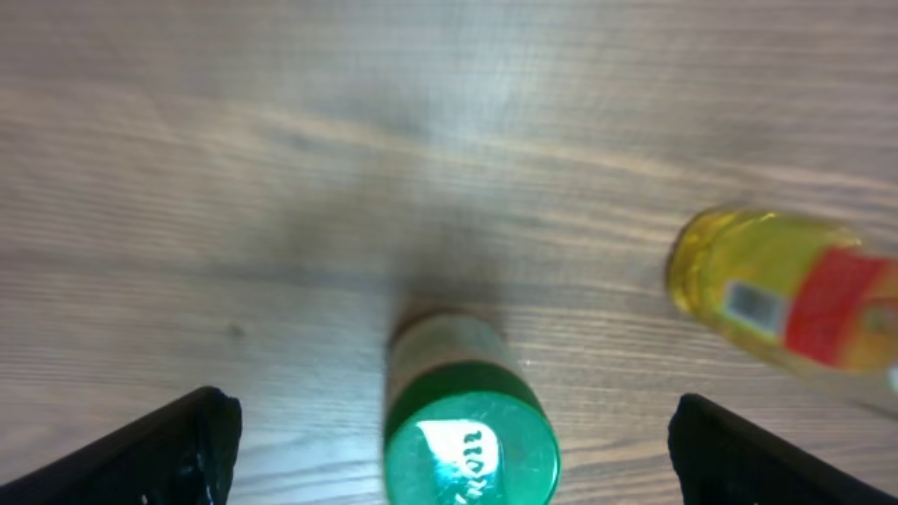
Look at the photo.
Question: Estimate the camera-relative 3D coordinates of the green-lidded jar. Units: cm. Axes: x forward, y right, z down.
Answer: 15.3, 0.6, 6.2

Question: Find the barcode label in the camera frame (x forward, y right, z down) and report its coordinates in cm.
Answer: 19.4, 13.0, 2.3

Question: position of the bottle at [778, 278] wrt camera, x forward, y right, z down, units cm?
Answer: 18.7, 13.6, 1.0

